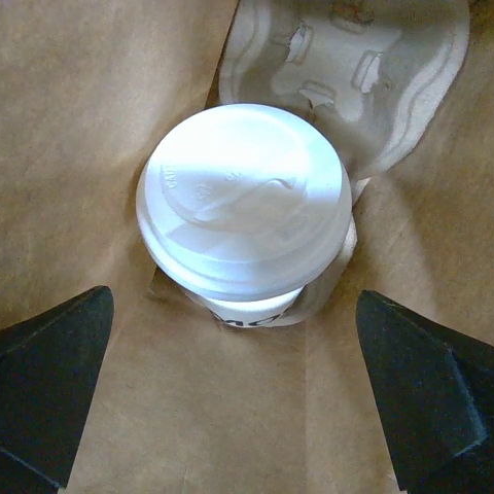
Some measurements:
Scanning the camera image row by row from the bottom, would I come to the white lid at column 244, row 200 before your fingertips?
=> no
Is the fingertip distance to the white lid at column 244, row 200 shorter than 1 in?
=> no
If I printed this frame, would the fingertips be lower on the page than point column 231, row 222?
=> yes
